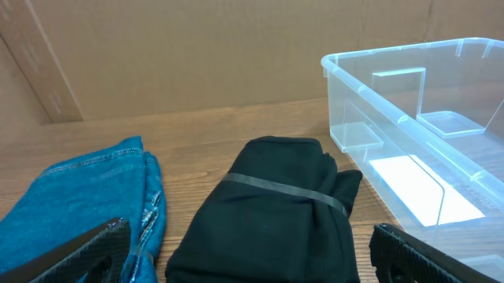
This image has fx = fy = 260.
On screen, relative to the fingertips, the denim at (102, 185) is higher.
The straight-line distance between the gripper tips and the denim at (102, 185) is 0.30 meters.
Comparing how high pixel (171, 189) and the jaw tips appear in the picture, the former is higher.
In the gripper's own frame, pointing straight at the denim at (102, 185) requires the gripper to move down.
